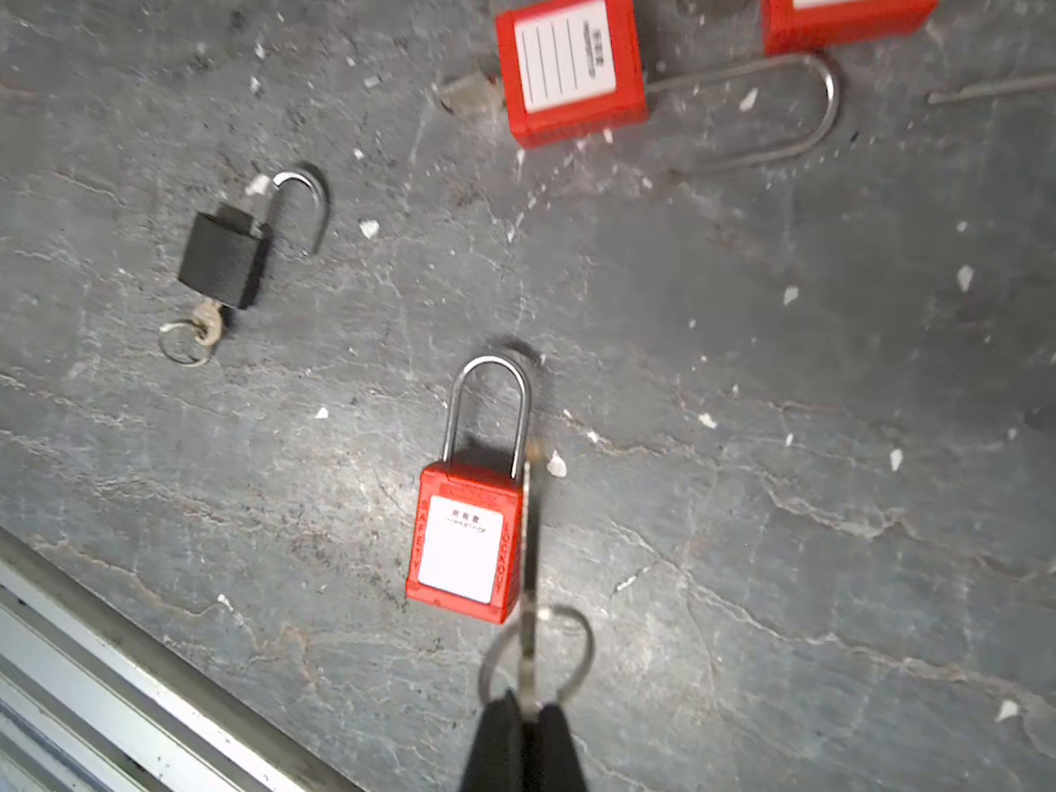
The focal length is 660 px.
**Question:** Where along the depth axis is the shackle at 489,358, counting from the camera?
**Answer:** Roughly 23.3 cm

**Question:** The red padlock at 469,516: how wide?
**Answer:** Roughly 3.7 cm

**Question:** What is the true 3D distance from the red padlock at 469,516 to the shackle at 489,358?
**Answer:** Roughly 5.2 cm

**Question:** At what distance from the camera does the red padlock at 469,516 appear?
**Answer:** Roughly 22.8 cm

